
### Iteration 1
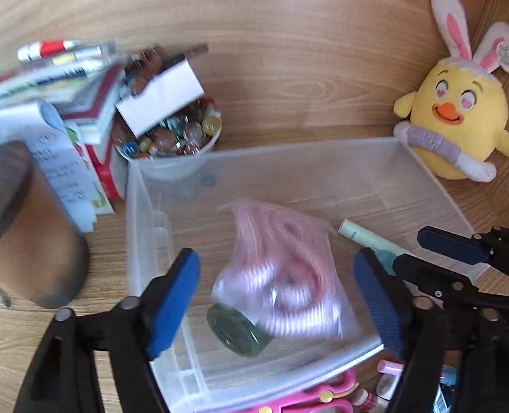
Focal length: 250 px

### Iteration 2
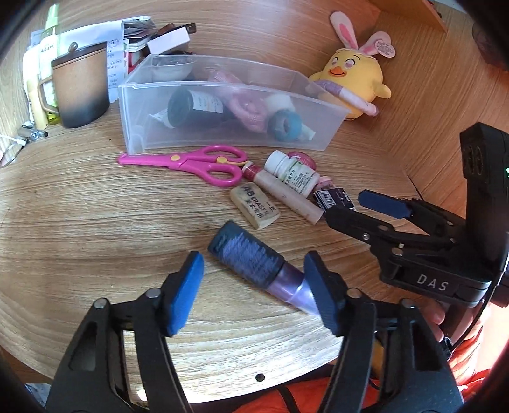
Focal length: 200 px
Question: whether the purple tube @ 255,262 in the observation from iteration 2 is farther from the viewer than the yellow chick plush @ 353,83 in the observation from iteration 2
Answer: no

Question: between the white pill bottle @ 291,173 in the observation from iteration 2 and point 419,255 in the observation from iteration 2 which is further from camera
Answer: white pill bottle @ 291,173 in the observation from iteration 2

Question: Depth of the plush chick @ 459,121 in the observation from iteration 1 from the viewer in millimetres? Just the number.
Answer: 232

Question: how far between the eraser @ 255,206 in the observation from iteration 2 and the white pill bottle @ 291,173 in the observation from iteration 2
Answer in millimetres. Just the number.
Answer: 47

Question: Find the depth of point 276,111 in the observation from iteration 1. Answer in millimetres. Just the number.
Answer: 314

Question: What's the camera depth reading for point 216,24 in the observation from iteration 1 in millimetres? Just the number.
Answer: 209

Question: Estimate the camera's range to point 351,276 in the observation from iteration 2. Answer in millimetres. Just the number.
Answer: 147

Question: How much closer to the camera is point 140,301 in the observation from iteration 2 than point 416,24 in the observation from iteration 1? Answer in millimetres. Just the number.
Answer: 166

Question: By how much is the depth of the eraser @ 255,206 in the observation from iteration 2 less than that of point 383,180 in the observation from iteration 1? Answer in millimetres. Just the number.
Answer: 110

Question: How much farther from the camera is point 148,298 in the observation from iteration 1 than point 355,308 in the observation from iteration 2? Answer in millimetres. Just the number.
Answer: 22

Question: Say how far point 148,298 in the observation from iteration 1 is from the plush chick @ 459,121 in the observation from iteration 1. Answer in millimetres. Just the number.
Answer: 360

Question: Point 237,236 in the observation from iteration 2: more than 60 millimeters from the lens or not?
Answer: yes

